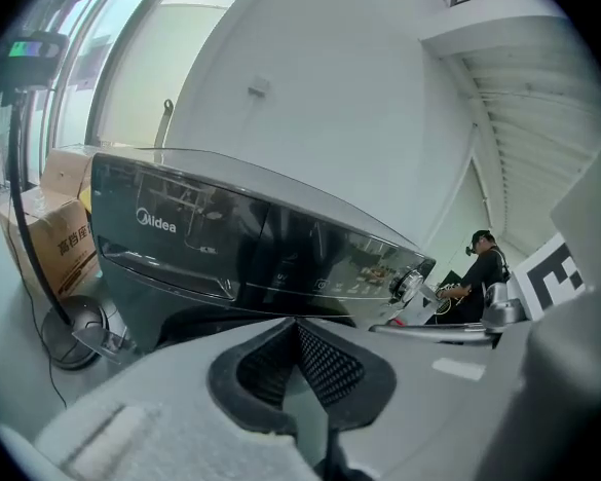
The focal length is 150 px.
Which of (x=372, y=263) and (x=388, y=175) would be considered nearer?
(x=372, y=263)

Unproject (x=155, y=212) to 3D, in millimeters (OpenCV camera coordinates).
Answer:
(-129, -26, 106)

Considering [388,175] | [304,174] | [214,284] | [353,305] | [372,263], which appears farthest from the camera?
[388,175]

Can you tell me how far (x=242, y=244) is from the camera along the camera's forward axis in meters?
0.139

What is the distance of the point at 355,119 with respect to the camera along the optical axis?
0.753 meters

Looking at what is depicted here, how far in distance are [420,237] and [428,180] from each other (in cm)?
59.6

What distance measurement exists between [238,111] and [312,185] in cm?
55.4

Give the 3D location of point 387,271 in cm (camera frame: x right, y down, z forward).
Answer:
(13.0, 4.6, 21.4)

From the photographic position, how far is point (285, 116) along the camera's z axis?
0.666 meters

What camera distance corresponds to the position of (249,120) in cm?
63.1

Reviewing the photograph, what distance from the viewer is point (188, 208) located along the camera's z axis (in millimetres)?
113

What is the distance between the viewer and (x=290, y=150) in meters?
0.755

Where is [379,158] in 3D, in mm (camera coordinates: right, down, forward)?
(523, -537, 903)

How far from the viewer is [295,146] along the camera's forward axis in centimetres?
75.0

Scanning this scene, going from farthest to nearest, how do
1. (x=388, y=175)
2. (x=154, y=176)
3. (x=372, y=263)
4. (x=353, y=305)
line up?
(x=388, y=175) → (x=353, y=305) → (x=372, y=263) → (x=154, y=176)

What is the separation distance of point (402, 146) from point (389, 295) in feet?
3.764

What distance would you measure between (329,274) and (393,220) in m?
1.263

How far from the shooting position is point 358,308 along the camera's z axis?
9.23 inches

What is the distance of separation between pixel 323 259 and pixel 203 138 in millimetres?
841

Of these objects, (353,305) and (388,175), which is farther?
(388,175)

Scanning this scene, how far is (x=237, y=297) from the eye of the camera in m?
0.165

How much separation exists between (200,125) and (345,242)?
86.9 cm

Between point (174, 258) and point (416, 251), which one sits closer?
point (174, 258)
